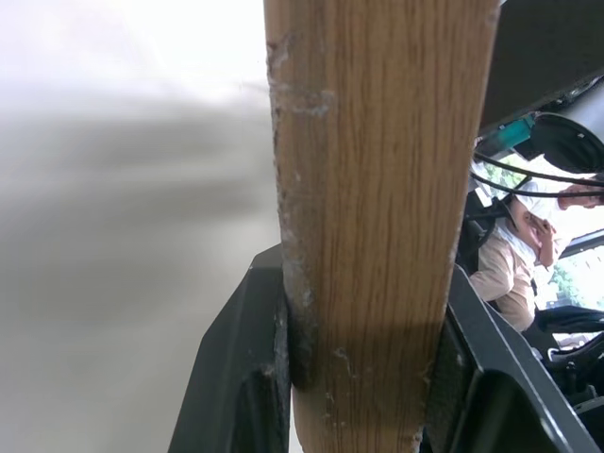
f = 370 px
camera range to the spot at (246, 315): 61 millimetres.
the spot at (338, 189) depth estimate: 53 millimetres.
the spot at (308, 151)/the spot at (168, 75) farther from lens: The spot at (168, 75).
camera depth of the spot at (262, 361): 55 millimetres.
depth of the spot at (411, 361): 64 millimetres.
